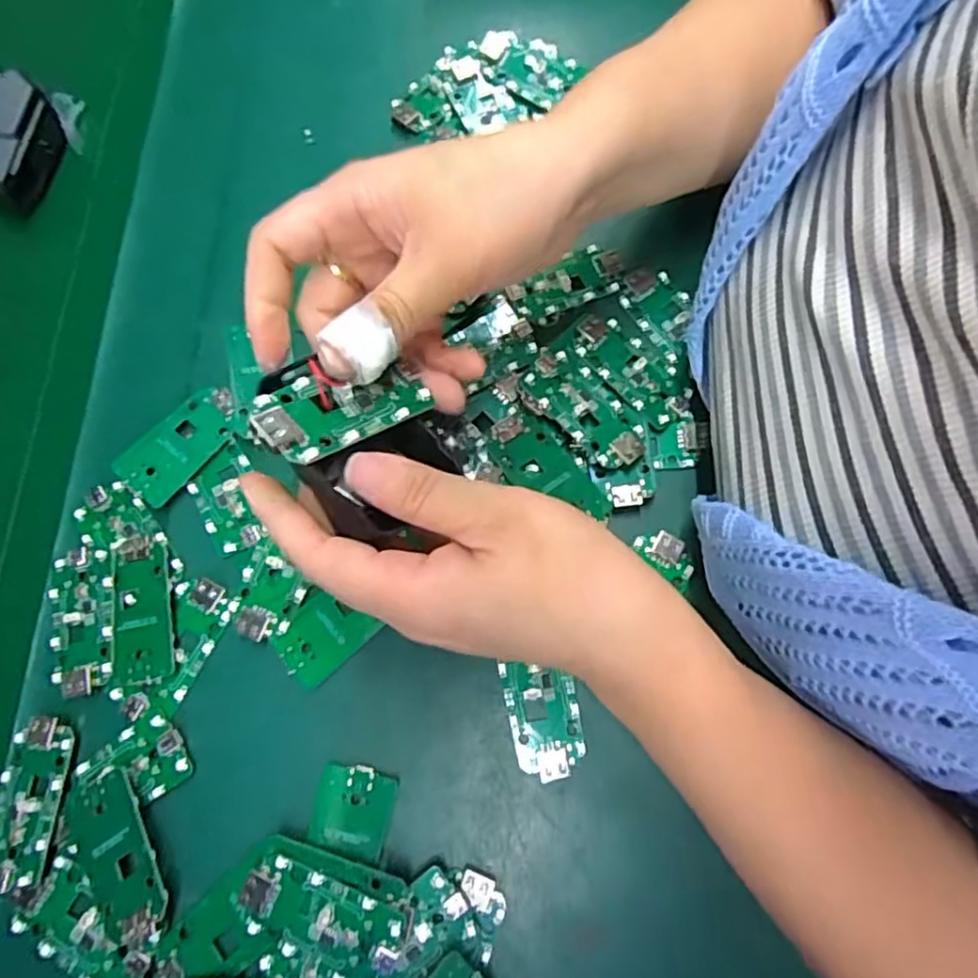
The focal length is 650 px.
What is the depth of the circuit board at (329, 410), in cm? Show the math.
Edge pixels: (256, 440), (409, 372)
Actual size ≈ 5.6 cm
Size in pixels = √((409 − 256)² + (440 − 372)²) = 167 px
Depth = focal length × actual size ÷ size in pixels = 650 × 5.6 ÷ 167 = 21.8 cm
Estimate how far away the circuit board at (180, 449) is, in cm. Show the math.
Edge pixels: (228, 392), (131, 489)
Actual size ≈ 6.6 cm
Size in pixels = √((228 − 131)² + (489 − 392)²) = 137 px
Depth = focal length × actual size ÷ size in pixels = 650 × 6.6 ÷ 137 = 31.3 cm
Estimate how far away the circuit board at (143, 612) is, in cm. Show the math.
Edge pixels: (144, 537), (143, 688)
Actual size ≈ 6.7 cm
Size in pixels = √((144 − 143)² + (688 − 537)²) = 151 px
Depth = focal length × actual size ÷ size in pixels = 650 × 6.7 ÷ 151 = 28.8 cm
